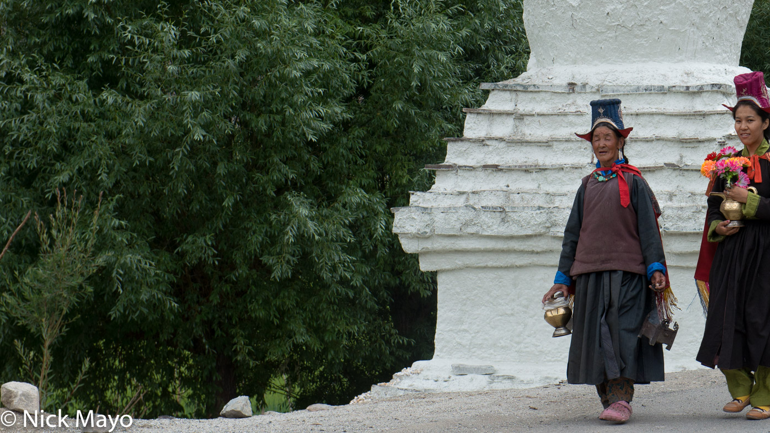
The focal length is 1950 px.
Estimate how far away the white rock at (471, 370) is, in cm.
1375.0
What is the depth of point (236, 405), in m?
13.758
